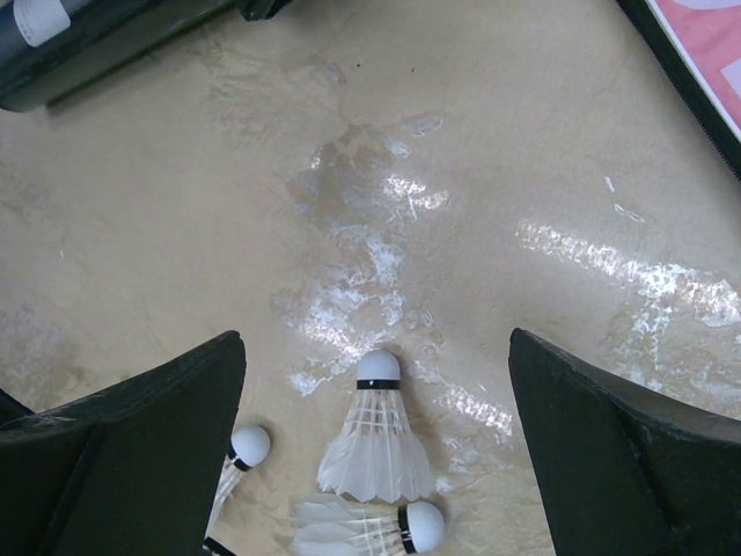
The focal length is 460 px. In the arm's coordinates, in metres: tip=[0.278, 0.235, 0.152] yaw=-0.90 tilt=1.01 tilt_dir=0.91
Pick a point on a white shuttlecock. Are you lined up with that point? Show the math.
White shuttlecock: pixel (336, 526)
Going straight down, the gripper lands at: (457, 332)
Gap right in the image ≈ -0.063 m
Gap up in the image ≈ -0.110 m
Image right, in the arm's axes = (cos(yaw), sin(yaw)) = (cos(-0.90), sin(-0.90)) = (0.622, -0.783)
Image up, in the arm's axes = (-sin(yaw), cos(yaw)) = (0.783, 0.622)
Move = gap right × image right + gap up × image up = -0.063 × (0.622, -0.783) + (-0.110) × (0.783, 0.622) = (-0.125, -0.019) m
New position = tip + move = (0.278, 0.235) + (-0.125, -0.019) = (0.153, 0.216) m
Distance to move = √((-0.125)² + (-0.019)²) = 0.126 m
Lined up (within 0.02 m)? 0.126 ≥ 0.02, so no
